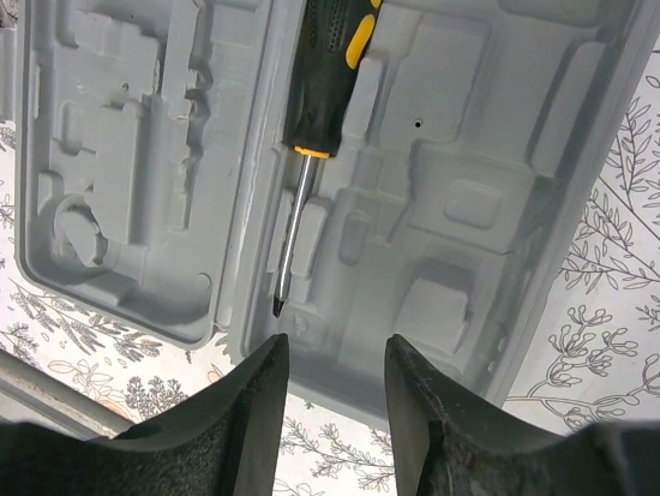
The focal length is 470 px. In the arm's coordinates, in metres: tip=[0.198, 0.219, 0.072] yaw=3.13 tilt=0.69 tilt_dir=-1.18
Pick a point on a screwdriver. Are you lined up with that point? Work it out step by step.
Screwdriver: at (340, 19)
Spot straight below the gripper: (381, 295)
Gap right in the image ≈ -0.011 m
Gap up in the image ≈ 0.105 m
Image right, in the arm's axes = (cos(yaw), sin(yaw)) = (cos(3.13), sin(3.13)) = (-1.000, 0.012)
Image up, in the arm's axes = (-sin(yaw), cos(yaw)) = (-0.012, -1.000)
Move = gap right × image right + gap up × image up = -0.011 × (-1.000, 0.012) + 0.105 × (-0.012, -1.000) = (0.010, -0.105) m
New position = tip + move = (0.198, 0.219) + (0.010, -0.105) = (0.208, 0.114) m
Length of the move = √(0.010² + (-0.105)²) = 0.105 m
Lined up (within 0.02 m)? 0.105 ≥ 0.02, so no
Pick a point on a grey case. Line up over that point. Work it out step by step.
Grey case: at (145, 100)
Spot straight below the gripper: (381, 295)
Gap right in the image ≈ -0.106 m
Gap up in the image ≈ 0.085 m
Image right, in the arm's axes = (cos(yaw), sin(yaw)) = (cos(3.13), sin(3.13)) = (-1.000, 0.012)
Image up, in the arm's axes = (-sin(yaw), cos(yaw)) = (-0.012, -1.000)
Move = gap right × image right + gap up × image up = -0.106 × (-1.000, 0.012) + 0.085 × (-0.012, -1.000) = (0.105, -0.086) m
New position = tip + move = (0.198, 0.219) + (0.105, -0.086) = (0.303, 0.133) m
Length of the move = √(0.105² + (-0.086)²) = 0.136 m
Already lined up (within 0.02 m)? 0.136 ≥ 0.02, so no
